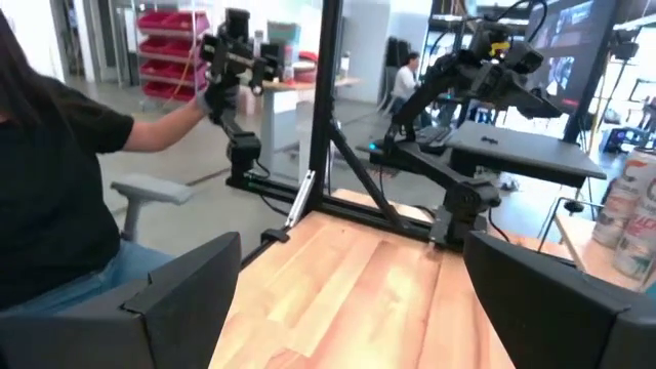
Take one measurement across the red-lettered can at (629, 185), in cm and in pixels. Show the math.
Actual span ≈ 15.8 cm
Endpoints: (599, 241), (650, 150)
Apparent span = √((650 − 599)² + (241 − 150)²) = 104 px
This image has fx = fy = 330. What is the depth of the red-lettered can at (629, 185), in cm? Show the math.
Distance = focal length × actual span / apparent span = 330 × 15.8 / 104 = 50.1 cm
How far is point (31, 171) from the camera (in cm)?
67.2
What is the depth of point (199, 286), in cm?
7.8
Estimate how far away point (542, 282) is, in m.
0.073
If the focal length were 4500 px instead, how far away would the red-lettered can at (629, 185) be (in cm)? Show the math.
Distance = focal length × actual span / apparent span = 4500 × 15.8 / 104 = 683.7 cm
